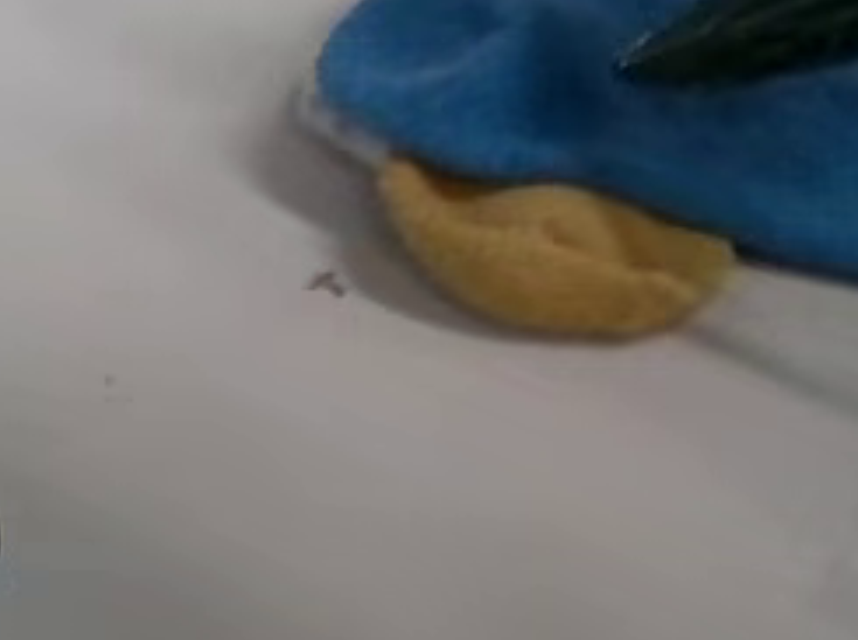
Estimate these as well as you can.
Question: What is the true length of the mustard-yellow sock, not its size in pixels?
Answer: 6.4 centimeters.

